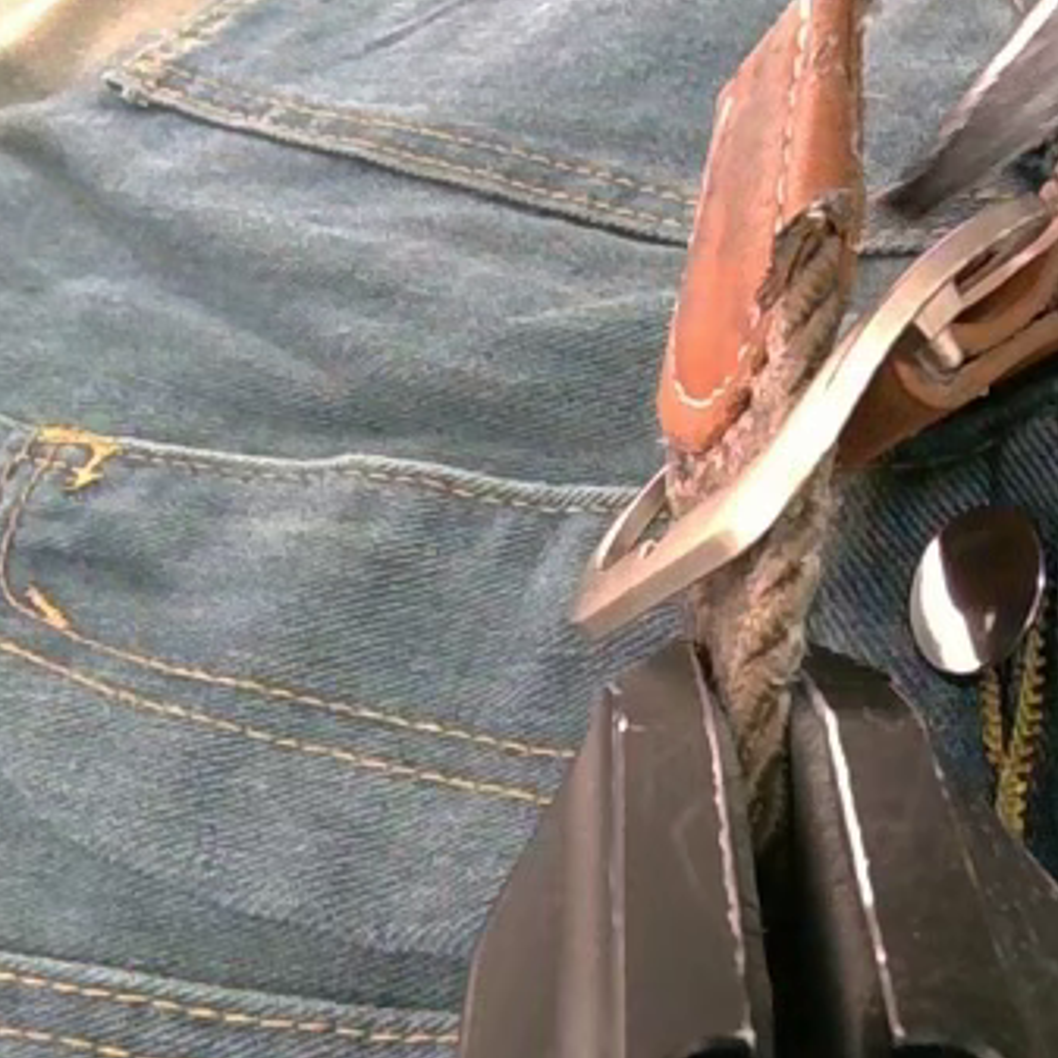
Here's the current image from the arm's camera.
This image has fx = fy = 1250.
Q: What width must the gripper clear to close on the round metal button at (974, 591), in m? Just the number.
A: 0.012
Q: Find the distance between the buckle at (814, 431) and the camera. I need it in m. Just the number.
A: 0.086
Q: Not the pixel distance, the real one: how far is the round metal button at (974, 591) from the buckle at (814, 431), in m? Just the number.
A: 0.039
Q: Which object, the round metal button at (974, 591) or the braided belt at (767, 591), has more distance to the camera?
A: round metal button
